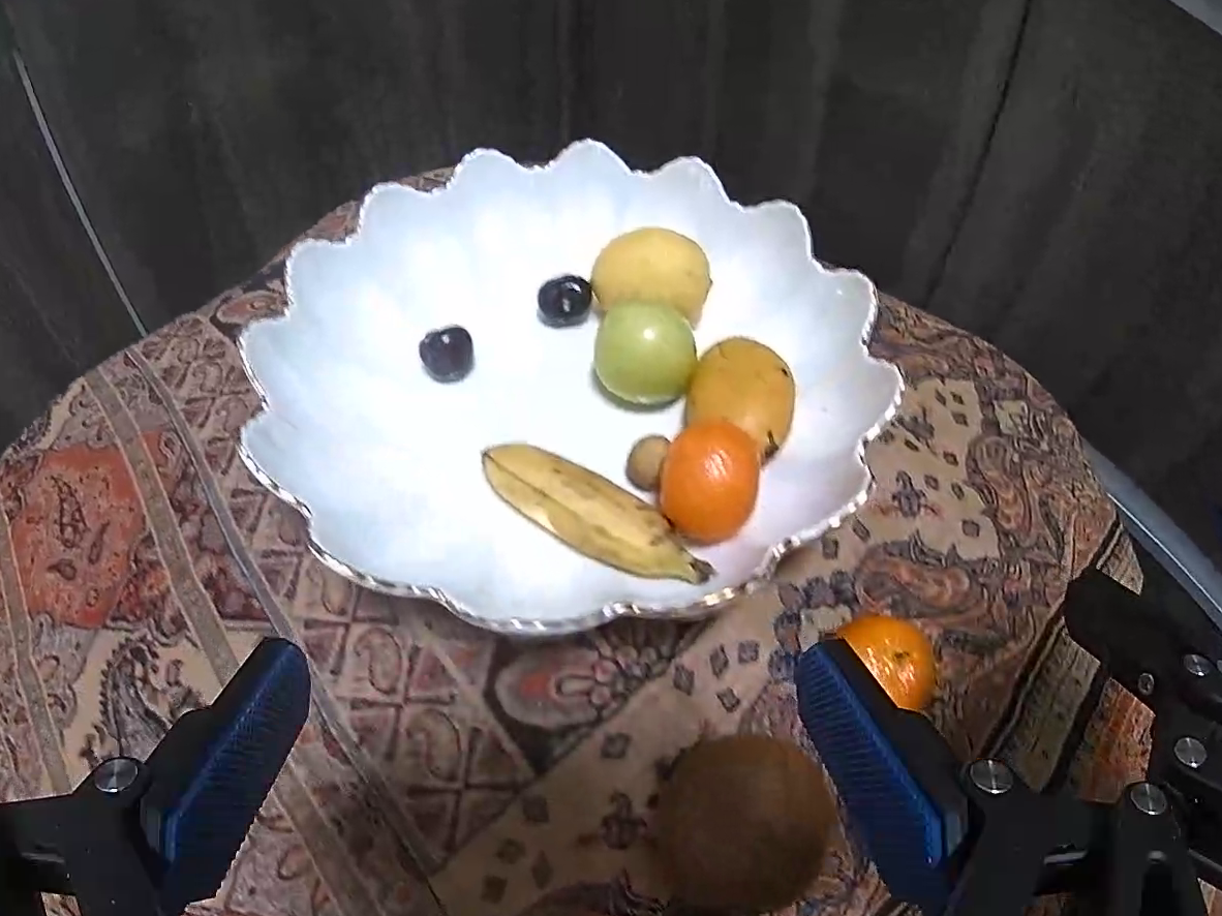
<question>Suppose the dark plum @ column 448, row 350 leans over sideways onto the orange @ column 712, row 467. Which side of the dark plum @ column 448, row 350 should be propped, left or right, camera's view?</question>
<answer>Right</answer>
<question>When the brown kiwi @ column 746, row 813 is spotted before the dark plum @ column 448, row 350 during a straight side-to-side glance across the photo, toward which side, left or right, is the glance moving?</question>
<answer>Left</answer>
<question>Which wording, closer to or farther from, turns 'the brown kiwi @ column 746, row 813 is ___ the lens than the dark plum @ column 448, row 350' into an incorrect statement?</question>
<answer>Farther from</answer>
